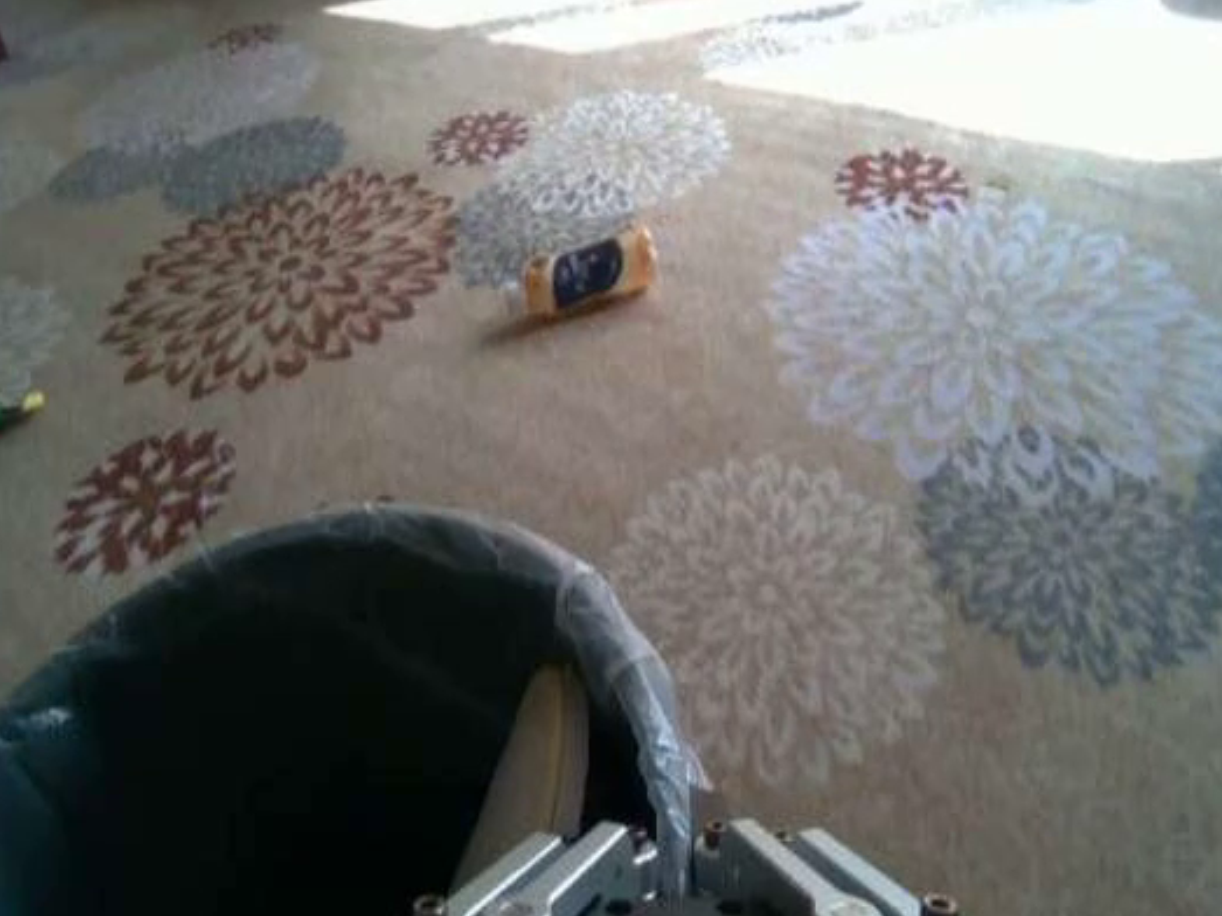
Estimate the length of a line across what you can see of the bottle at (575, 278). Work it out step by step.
Real span: about 19.3 cm
Edges: (524, 295), (655, 253)
Span in pixels = sqrt((655 - 524)^2 + (295 - 253)^2) = 138 px
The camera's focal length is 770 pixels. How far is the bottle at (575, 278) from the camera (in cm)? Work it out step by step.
Distance from the camera = focal length * real span / span in pixels = 770 * 19.3 / 138 = 107.7 cm
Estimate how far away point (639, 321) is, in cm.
108.1
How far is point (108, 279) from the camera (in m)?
1.282
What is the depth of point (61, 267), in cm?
132.7
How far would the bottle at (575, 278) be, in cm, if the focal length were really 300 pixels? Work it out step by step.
Distance from the camera = focal length * real span / span in pixels = 300 * 19.3 / 138 = 42.0 cm
